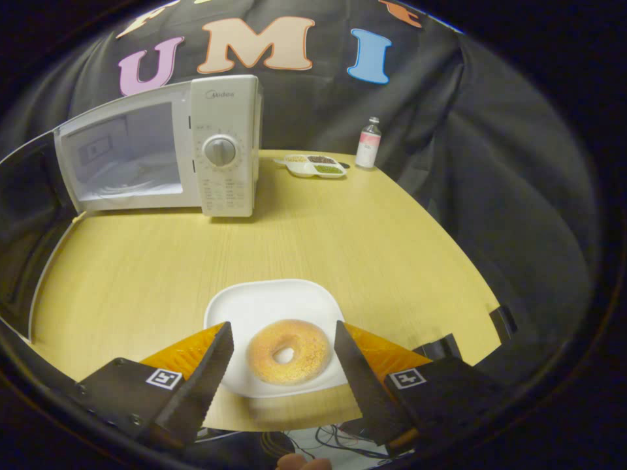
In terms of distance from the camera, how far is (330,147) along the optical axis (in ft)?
2.35

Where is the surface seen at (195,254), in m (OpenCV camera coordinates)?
(-0.161, 0.030, 0.253)

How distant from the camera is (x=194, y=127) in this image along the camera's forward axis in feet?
0.65

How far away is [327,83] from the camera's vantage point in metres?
0.54

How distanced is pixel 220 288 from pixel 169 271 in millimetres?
79

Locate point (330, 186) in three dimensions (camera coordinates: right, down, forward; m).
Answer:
(0.042, -0.128, 0.476)

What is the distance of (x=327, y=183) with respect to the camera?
19.13 inches

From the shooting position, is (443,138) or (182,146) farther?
(443,138)

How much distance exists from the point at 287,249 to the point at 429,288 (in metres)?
0.22

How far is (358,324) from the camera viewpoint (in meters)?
0.21

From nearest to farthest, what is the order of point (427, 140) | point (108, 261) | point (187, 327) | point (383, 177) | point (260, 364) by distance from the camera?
point (260, 364) → point (187, 327) → point (108, 261) → point (383, 177) → point (427, 140)

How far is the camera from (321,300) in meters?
0.23

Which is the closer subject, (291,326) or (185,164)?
(291,326)

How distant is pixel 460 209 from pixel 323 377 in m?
0.84

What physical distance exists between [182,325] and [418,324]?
27.7cm

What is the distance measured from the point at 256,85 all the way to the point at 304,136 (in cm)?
52.6

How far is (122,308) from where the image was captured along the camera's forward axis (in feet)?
0.52

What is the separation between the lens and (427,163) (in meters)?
0.79

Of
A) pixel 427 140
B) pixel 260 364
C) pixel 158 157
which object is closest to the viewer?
pixel 260 364

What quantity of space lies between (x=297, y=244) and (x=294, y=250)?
15mm

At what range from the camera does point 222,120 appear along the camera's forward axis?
0.665 ft

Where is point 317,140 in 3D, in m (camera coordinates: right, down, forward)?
(0.022, -0.389, 0.693)

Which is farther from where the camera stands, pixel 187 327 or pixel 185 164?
pixel 185 164
